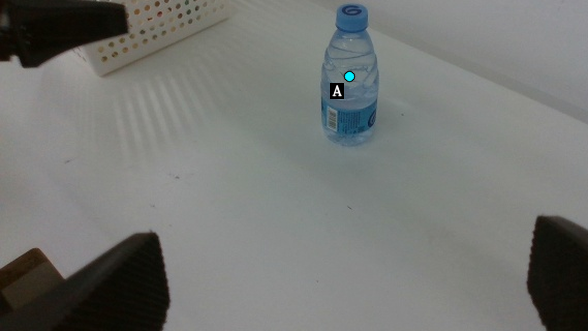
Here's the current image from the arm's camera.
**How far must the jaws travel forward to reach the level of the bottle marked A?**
Close to 16 inches.

